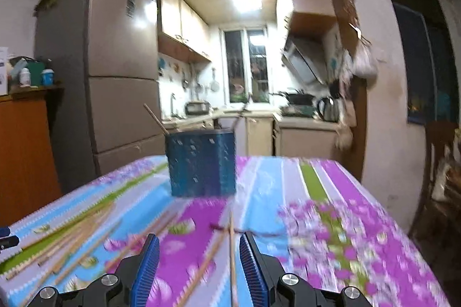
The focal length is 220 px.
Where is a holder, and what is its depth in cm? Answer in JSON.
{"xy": [201, 163], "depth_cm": 44.2}
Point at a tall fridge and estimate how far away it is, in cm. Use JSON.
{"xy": [114, 80], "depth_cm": 91.1}
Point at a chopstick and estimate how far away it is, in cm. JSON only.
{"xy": [233, 268], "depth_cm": 24.6}
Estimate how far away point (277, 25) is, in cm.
262.6
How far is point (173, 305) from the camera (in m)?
0.201
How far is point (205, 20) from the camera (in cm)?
272.3
